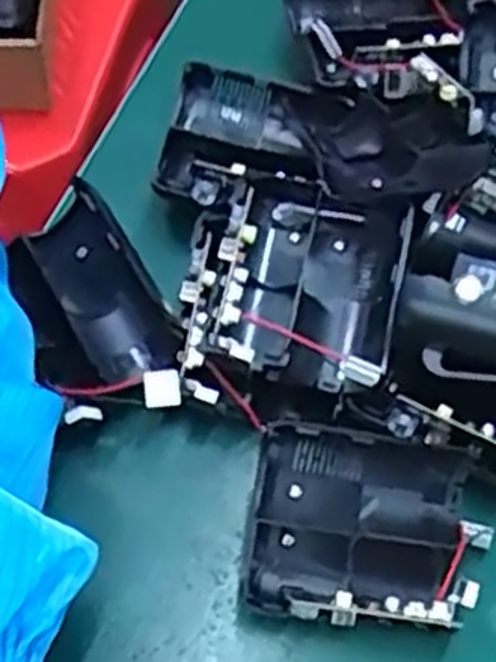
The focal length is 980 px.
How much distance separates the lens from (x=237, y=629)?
358mm

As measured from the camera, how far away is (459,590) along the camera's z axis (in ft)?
1.144

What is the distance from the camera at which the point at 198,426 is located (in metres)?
0.396

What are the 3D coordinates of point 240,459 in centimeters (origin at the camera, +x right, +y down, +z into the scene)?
(-0.3, 5.2, 39.4)

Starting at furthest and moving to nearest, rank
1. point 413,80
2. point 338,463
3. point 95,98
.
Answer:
point 95,98, point 413,80, point 338,463

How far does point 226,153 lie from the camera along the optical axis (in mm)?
417

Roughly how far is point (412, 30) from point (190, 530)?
0.244 metres

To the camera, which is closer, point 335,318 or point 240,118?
point 335,318

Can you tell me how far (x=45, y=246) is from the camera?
1.327 ft

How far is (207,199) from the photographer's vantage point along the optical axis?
1.353 ft

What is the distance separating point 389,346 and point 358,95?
12.6cm

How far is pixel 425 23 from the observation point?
0.456 m

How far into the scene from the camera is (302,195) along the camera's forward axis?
40.3 centimetres

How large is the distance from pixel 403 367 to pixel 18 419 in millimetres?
146

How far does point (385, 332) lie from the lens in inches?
14.65

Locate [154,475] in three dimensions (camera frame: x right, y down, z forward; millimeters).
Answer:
(-37, 57, 383)

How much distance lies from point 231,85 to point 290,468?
0.599 feet

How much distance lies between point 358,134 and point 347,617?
0.201 metres

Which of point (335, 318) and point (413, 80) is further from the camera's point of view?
point (413, 80)

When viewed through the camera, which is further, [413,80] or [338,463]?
[413,80]

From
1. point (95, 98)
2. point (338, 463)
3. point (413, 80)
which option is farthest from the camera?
point (95, 98)

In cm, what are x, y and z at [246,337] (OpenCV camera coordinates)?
(-0.1, 0.2, 35.3)

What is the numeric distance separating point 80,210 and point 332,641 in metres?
0.197
